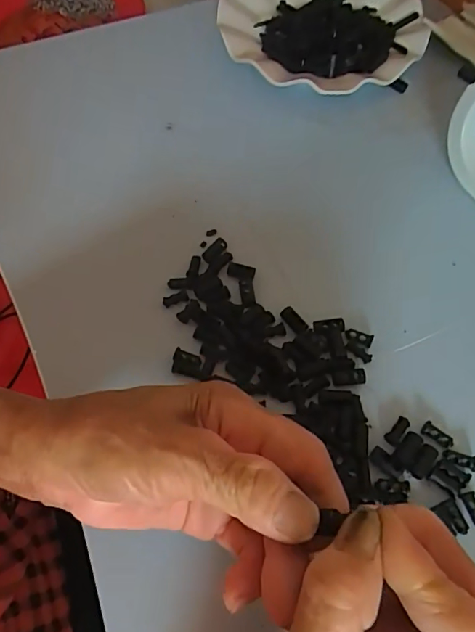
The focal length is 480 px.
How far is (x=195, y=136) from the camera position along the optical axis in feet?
1.476

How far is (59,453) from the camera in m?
0.185

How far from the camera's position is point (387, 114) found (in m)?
0.388

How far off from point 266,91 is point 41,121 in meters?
0.236

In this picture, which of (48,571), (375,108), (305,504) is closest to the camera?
(305,504)

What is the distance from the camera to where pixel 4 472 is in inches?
8.28

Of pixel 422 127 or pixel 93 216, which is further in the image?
pixel 93 216

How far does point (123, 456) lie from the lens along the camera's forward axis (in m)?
0.175

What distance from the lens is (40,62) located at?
426 mm

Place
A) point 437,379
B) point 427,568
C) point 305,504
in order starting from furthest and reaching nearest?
point 437,379
point 305,504
point 427,568

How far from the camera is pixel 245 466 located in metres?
0.177

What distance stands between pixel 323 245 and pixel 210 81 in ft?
0.635

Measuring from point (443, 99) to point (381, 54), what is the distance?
65 mm

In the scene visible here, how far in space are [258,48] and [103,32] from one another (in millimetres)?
147

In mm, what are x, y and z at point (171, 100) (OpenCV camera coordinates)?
(-59, -194, 418)

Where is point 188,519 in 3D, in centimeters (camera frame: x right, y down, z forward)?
(-2.1, 8.8, 21.0)

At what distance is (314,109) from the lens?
1.291 ft

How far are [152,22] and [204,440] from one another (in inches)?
16.03

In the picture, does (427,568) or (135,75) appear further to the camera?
(135,75)

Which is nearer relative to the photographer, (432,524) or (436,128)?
(432,524)

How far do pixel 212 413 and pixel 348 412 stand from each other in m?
0.099

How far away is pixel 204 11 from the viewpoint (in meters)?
0.431

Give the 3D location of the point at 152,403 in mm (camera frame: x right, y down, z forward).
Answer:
(-34, 35, 190)
